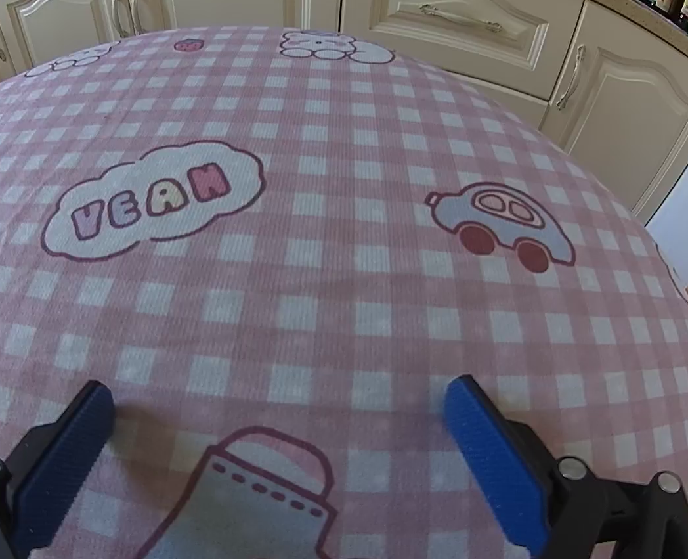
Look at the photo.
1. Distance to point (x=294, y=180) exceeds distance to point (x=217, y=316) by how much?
39 mm
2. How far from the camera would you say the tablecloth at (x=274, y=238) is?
145 mm
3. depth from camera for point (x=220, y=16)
585 mm
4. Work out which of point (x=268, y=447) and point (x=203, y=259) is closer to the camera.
point (x=268, y=447)
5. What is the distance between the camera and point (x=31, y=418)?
93 mm
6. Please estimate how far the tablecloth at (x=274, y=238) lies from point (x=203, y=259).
27 mm
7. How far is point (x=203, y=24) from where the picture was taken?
600 mm
